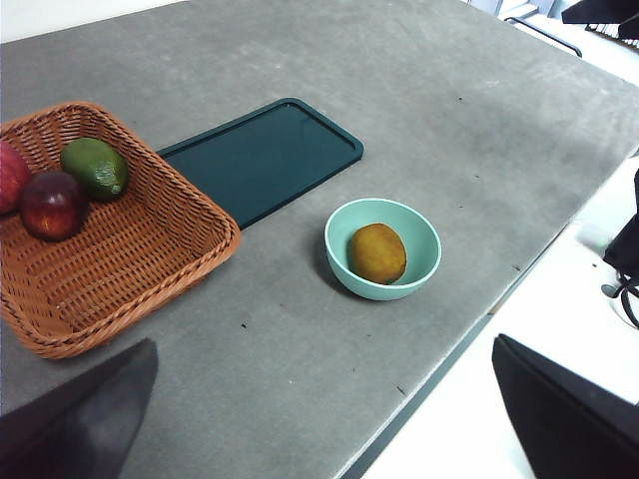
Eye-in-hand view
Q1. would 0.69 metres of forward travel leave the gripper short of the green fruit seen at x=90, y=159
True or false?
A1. False.

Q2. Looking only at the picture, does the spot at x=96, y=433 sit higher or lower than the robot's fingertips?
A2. Lower.

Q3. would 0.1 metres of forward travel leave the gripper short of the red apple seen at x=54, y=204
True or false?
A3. True.

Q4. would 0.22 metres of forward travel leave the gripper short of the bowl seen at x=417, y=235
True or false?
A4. True.

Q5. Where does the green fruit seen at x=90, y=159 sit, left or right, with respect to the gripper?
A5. left

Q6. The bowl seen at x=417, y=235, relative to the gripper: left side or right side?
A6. right

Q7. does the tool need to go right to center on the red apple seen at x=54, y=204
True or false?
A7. False.

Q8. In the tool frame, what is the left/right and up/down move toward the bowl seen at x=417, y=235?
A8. 0.099 metres right, 0.099 metres down.

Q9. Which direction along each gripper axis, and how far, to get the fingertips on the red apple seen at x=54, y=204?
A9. 0.255 metres left, 0.046 metres down, 0.305 metres forward.

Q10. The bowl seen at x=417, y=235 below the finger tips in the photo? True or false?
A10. False.

